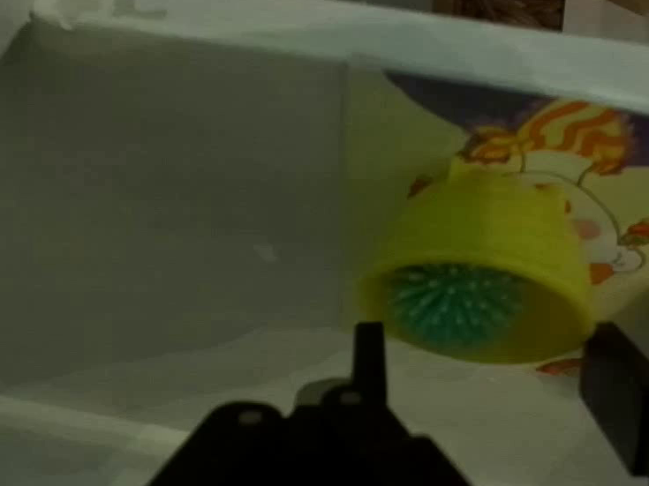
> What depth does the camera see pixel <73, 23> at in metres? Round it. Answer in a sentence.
I'd estimate 0.16 m.
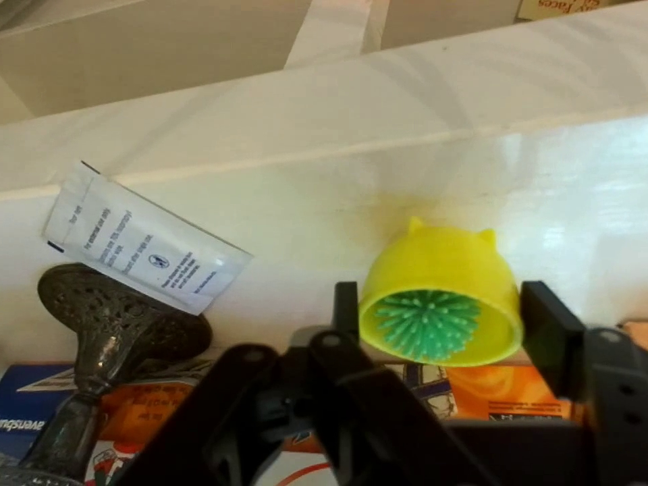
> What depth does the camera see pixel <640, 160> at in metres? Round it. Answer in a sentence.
I'd estimate 0.14 m.
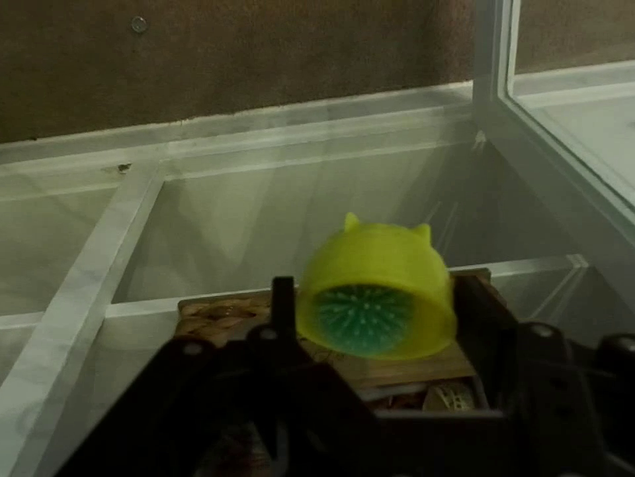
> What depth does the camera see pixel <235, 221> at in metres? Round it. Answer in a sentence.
I'd estimate 0.77 m.
